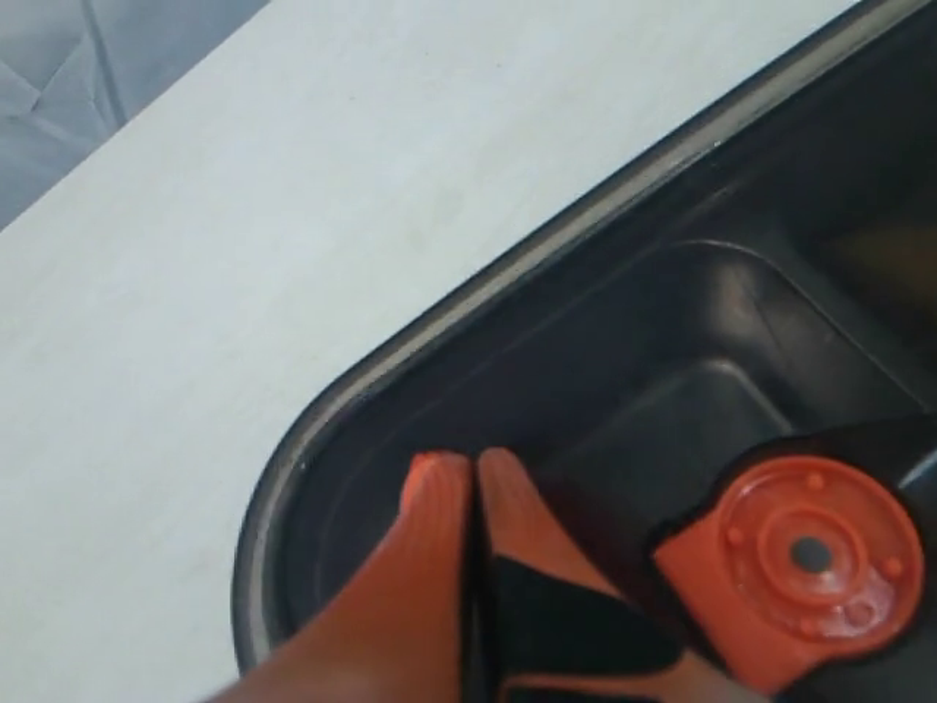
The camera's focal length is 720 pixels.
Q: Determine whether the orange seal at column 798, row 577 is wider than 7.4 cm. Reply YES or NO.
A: NO
